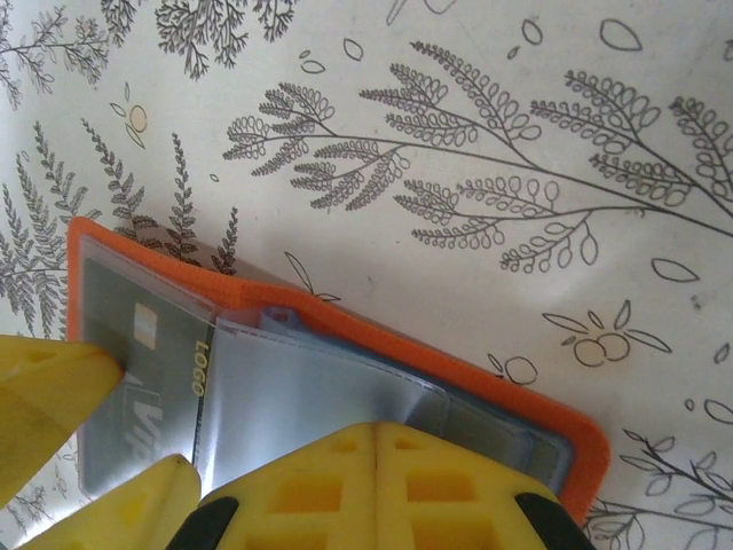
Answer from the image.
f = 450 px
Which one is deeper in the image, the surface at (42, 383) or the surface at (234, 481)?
The surface at (42, 383).
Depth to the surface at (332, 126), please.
9.5 centimeters.
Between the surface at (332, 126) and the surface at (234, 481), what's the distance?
7.0 centimeters.
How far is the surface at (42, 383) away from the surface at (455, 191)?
10.7 centimeters.
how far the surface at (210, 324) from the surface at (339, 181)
4.3 centimeters.
